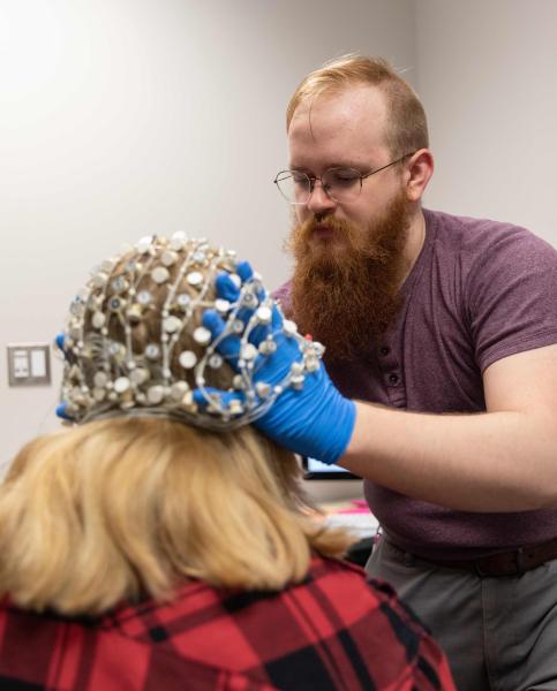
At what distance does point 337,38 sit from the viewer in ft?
9.36

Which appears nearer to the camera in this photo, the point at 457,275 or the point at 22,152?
the point at 457,275

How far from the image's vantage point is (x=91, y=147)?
8.12ft

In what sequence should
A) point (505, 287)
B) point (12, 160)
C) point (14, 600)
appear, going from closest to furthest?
1. point (14, 600)
2. point (505, 287)
3. point (12, 160)

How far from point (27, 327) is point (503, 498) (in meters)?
1.67

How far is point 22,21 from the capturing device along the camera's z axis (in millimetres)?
2377

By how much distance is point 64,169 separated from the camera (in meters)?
2.44

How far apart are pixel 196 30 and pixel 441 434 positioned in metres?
1.93

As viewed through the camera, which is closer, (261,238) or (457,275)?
(457,275)

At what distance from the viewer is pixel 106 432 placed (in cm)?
86

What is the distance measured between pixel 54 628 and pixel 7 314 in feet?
5.76

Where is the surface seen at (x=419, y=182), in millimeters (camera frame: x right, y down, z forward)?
(245, -284, 1481)

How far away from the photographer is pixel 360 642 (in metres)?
0.84

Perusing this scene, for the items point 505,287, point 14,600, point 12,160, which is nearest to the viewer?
point 14,600

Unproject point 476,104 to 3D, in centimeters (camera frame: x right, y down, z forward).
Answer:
(61, -75, 264)

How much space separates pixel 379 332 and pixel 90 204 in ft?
4.34

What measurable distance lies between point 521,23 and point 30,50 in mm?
1396

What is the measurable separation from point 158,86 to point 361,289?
4.69ft

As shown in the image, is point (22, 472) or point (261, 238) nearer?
point (22, 472)

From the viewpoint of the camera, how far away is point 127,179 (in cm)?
252

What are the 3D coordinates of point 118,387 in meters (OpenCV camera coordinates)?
(-0.16, 0.04, 0.87)

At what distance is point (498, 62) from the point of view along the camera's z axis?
2.54 m

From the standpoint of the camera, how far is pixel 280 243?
277 cm
